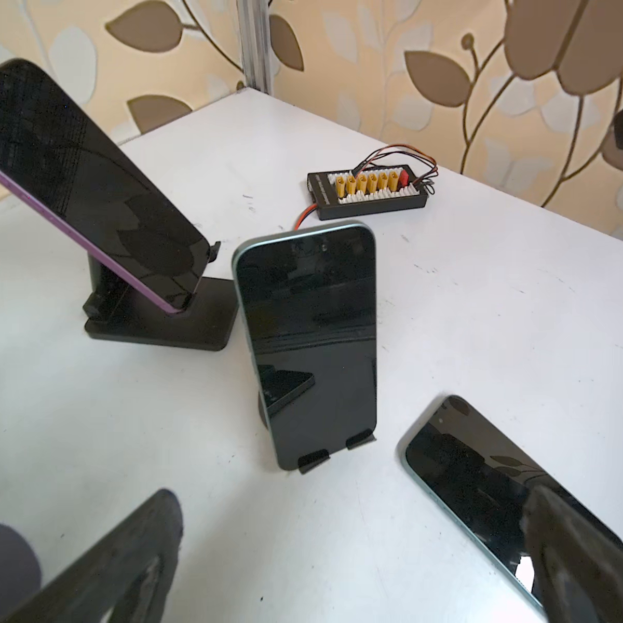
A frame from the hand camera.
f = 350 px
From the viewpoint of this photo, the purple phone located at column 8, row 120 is 18.0 centimeters away.
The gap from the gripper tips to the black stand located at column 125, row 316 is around 28.4 centimeters.
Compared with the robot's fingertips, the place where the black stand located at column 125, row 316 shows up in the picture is higher.
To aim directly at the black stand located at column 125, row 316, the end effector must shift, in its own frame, down.
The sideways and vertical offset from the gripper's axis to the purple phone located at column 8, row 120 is 17.8 centimeters left and 9.0 centimeters up.
